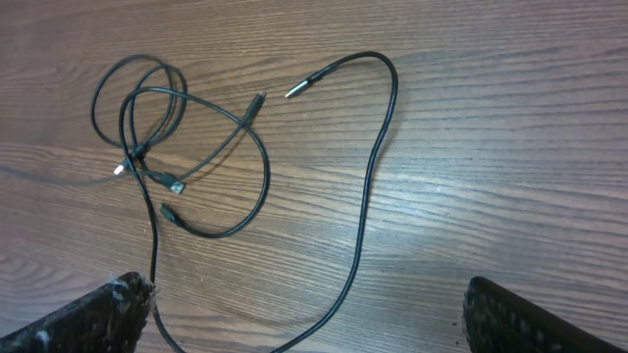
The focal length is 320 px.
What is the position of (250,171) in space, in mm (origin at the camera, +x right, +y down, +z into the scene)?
(-65, -4, 343)

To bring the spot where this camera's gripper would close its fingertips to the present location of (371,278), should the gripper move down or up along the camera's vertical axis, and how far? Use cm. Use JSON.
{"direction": "down", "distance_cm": 5.9}

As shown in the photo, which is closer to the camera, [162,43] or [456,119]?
[456,119]

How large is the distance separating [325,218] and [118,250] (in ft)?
0.87

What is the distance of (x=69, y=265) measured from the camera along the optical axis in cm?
40.8

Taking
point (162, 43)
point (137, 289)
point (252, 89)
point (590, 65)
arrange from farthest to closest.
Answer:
point (162, 43), point (252, 89), point (590, 65), point (137, 289)

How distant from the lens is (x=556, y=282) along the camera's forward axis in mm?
241

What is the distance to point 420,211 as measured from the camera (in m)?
0.28

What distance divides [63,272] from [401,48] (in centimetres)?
49.1

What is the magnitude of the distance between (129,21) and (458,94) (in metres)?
0.44

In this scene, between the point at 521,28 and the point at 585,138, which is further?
the point at 521,28

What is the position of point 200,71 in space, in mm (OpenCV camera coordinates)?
(-135, -127, 387)

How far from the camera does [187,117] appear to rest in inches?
15.05

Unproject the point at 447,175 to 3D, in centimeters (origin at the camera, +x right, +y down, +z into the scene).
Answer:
(12.0, 0.0, 27.9)

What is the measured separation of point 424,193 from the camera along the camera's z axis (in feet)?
0.93

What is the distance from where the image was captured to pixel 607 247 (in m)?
0.23

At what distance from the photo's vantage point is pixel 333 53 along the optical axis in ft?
1.09

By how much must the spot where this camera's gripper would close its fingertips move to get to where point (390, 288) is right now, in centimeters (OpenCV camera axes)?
(7.0, 6.5, 18.5)

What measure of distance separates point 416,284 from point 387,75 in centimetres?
19.7

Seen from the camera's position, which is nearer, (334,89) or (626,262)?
(626,262)

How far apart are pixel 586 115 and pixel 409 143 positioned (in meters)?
0.14

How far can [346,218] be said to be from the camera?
0.30 meters

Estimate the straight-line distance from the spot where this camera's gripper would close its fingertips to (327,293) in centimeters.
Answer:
21.6

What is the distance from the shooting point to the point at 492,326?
8.3 cm

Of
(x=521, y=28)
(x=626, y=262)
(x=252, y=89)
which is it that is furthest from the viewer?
(x=252, y=89)

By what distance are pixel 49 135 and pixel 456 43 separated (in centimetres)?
54.7

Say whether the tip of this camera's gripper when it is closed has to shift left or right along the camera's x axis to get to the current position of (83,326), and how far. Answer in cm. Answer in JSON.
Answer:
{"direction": "left", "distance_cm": 4.8}
